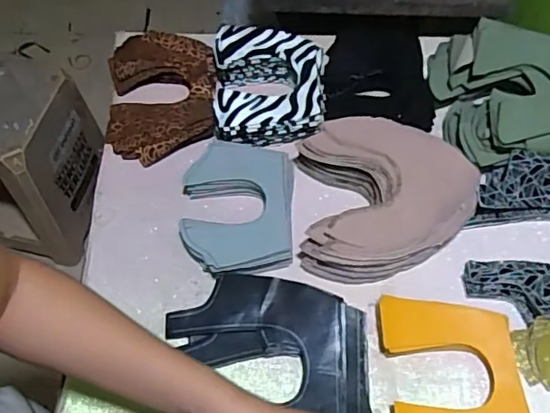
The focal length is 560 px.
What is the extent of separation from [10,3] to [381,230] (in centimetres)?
166.8

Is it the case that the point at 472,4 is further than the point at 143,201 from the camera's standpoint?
Yes

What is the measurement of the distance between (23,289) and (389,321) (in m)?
0.348

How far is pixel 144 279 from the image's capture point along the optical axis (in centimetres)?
58.7

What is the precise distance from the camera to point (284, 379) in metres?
0.562

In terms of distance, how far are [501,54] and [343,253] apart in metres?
0.320

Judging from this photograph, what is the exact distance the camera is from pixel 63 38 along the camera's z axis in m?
1.750

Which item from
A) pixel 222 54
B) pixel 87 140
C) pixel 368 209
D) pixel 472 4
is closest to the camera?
pixel 368 209

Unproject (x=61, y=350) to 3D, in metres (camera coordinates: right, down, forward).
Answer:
(-0.153, 0.103, 0.392)

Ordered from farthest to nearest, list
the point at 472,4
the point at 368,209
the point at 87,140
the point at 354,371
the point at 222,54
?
the point at 87,140 → the point at 472,4 → the point at 222,54 → the point at 368,209 → the point at 354,371

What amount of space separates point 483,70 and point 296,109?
0.750 ft

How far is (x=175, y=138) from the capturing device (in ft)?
2.190

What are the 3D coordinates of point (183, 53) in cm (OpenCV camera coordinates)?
(-11.9, -19.8, 71.6)

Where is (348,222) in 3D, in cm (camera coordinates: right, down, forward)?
(7.6, 1.6, 58.0)

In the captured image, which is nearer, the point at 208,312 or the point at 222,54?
the point at 208,312

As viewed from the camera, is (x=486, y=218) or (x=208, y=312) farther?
(x=486, y=218)

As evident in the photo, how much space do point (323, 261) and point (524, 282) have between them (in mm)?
206

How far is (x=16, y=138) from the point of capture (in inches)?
42.01

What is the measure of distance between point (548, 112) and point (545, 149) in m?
0.050

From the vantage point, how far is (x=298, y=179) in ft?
2.240

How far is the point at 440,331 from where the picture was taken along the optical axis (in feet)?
1.833

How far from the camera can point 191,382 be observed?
0.401 m

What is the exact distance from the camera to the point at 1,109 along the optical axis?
1.106 meters
